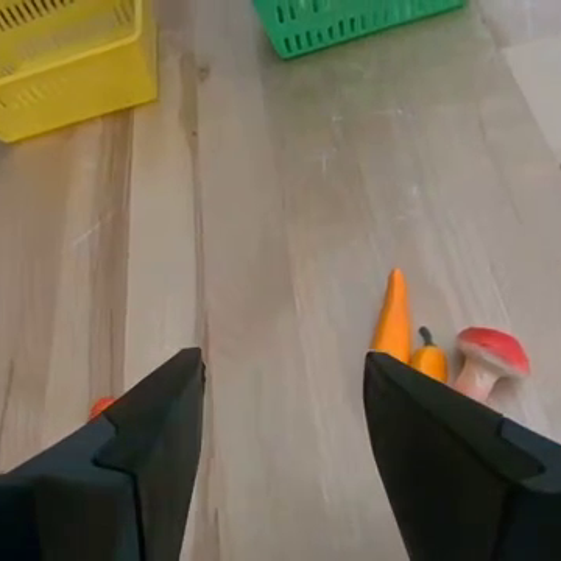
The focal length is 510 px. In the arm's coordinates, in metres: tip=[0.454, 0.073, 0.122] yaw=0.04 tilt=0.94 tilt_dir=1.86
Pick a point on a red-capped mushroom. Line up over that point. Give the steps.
Red-capped mushroom: at (490, 359)
Where the gripper would land: (361, 472)
Error right in the picture: about 0.056 m
Error up in the picture: about 0.035 m
Picture right, in the arm's axes = (cos(yaw), sin(yaw)) = (cos(0.04), sin(0.04)) = (0.999, 0.040)
Picture up, in the arm's axes = (-sin(yaw), cos(yaw)) = (-0.040, 0.999)
Move = error right * picture right + error up * picture up = 0.056 * (0.999, 0.040) + 0.035 * (-0.040, 0.999) = (0.055, 0.037) m
New position = tip + move = (0.454, 0.073) + (0.055, 0.037) = (0.509, 0.110) m
Distance to move = sqrt(0.055^2 + 0.037^2) = 0.066 m
Lined up before moving (within 0.02 m)? 0.066 >= 0.02, so no
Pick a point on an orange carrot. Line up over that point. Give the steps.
Orange carrot: at (391, 312)
Where the gripper would land: (361, 472)
Error right in the picture: about 0.023 m
Error up in the picture: about 0.065 m
Picture right, in the arm's axes = (cos(yaw), sin(yaw)) = (cos(0.04), sin(0.04)) = (0.999, 0.040)
Picture up, in the arm's axes = (-sin(yaw), cos(yaw)) = (-0.040, 0.999)
Move = error right * picture right + error up * picture up = 0.023 * (0.999, 0.040) + 0.065 * (-0.040, 0.999) = (0.020, 0.066) m
New position = tip + move = (0.454, 0.073) + (0.020, 0.066) = (0.474, 0.139) m
Distance to move = sqrt(0.020^2 + 0.066^2) = 0.069 m
Lined up before moving (within 0.02 m)? 0.069 >= 0.02, so no
